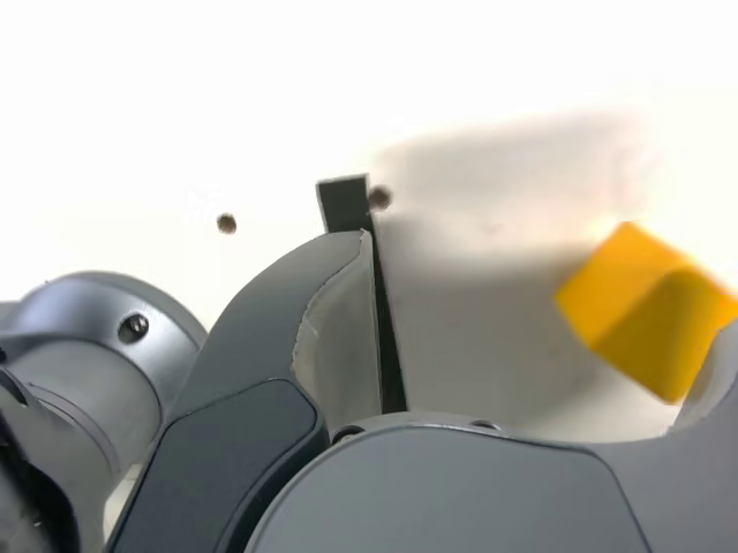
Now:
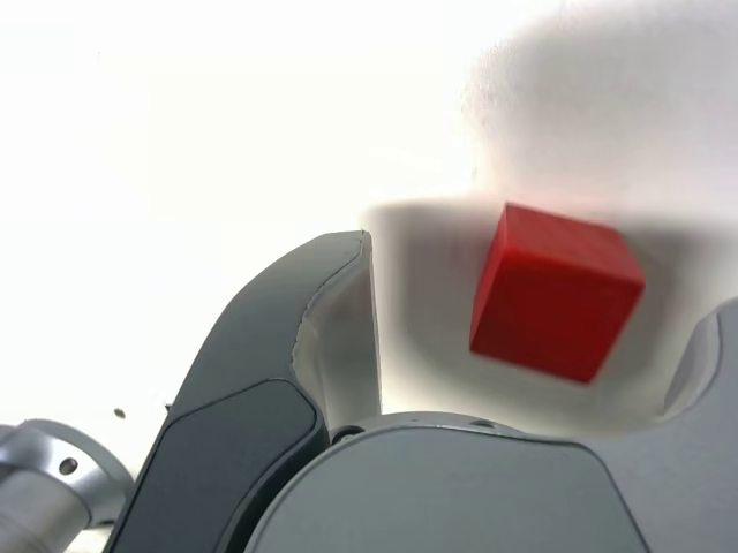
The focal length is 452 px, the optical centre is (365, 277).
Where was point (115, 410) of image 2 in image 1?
[220, 219]
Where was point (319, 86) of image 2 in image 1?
out of view
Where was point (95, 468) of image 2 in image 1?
[168, 331]
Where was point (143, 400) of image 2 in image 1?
[276, 182]
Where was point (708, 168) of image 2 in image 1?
out of view
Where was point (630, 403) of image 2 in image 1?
out of view
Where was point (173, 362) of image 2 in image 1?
[351, 83]
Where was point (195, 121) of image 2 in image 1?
out of view
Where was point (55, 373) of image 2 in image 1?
[122, 163]
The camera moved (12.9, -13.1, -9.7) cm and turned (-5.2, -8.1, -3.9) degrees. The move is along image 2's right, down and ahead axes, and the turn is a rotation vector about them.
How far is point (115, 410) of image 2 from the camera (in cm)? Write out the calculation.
Same point in image 1: (220, 219)
Lens distortion: small
Corrected for the turn = (220, 219) rotated by (5.2, 8.1, 3.9) degrees = (292, 172)
Parallax in y = 172 − 410 = -238 px
Pixels from centre = 172 − 277 = -105 px
Depth = (focal length × move down − pixels from centre × move ahead) / parallax = (452 × (-13.1) − (-105) × (-9.7)) / (-238) = (-5921.2 − 1018.5) / (-238) = -6939.7 / (-238) = 29.2 cm
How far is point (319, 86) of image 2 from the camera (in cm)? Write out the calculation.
Same point in image 1: out of view, so can't triangulate
Depth by eye ≈ 15.9 cm
